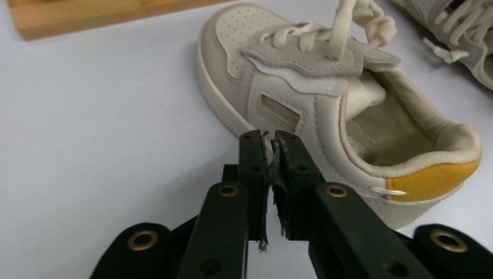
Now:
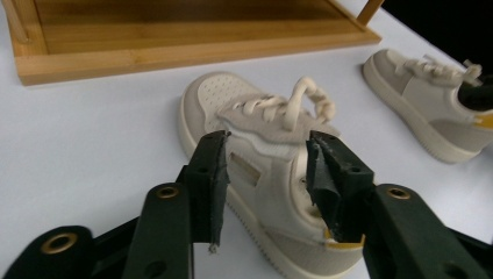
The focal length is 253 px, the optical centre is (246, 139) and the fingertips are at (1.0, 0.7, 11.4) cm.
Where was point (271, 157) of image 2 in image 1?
[312, 95]
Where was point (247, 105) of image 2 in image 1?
[277, 35]
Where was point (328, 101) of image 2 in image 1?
[384, 18]
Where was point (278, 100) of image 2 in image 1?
[315, 26]
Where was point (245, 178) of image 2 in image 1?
[281, 123]
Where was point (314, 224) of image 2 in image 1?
[373, 173]
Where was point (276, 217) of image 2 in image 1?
[324, 167]
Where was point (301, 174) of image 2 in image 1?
[354, 113]
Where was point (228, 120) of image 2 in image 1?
[255, 56]
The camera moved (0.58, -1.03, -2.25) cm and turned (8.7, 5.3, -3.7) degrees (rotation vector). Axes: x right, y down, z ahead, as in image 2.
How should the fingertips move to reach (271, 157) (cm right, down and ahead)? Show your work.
Same point in image 1: (312, 95)
Lens distortion: small
With the camera's turn undone = (312, 95) rotated by (-8.7, -5.3, 3.7) degrees = (288, 138)
Disparity in y = 138 − 157 = -19 px
Pixels from centre = 138 − 139 = -1 px
Depth = (focal length × move down − pixels from centre × move ahead) ÷ disparity = (253 × (-1.03) − (-1) × (-2.25)) ÷ (-19) = (-260.59 − 2.25) ÷ (-19) = -262.84 ÷ (-19) = 13.8 cm
Right of the camera = (x − centre x) × depth ÷ focal length = (271 − 246) × 13.8 ÷ 253 = 1.4 cm
Down from the camera = (y − centre y) × depth ÷ focal length = (157 − 139) × 13.8 ÷ 253 = 1.0 cm
From the fingertips = (right, down, depth) − fingertips = (1.4, 1.0, 13.8) − (1.0, 0.7, 11.4) = (0.4, 0.3, 2.4) cm
Is that point where the fingertips would close? no
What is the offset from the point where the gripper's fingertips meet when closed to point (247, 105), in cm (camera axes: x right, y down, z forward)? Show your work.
Same point in image 1: (277, 35)
Lens distortion: small
With the camera's turn undone = (277, 35) rotated by (-8.7, -5.3, 3.7) degrees = (258, 80)
Disparity in y = 80 − 105 = -25 px
Pixels from centre = 80 − 139 = -59 px
Depth = (focal length × move down − pixels from centre × move ahead) ÷ disparity = (253 × (-1.03) − (-59) × (-2.25)) ÷ (-25) = (-260.59 − 132.75) ÷ (-25) = -393.34 ÷ (-25) = 15.7 cm
Right of the camera = (x − centre x) × depth ÷ focal length = (247 − 246) × 15.7 ÷ 253 = 0.1 cm
Down from the camera = (y − centre y) × depth ÷ focal length = (105 − 139) × 15.7 ÷ 253 = -2.1 cm
From the fingertips = (right, down, depth) − fingertips = (0.1, -2.1, 15.7) − (1.0, 0.7, 11.4) = (-0.9, -2.8, 4.3) cm
Is that point where the fingertips would close? no
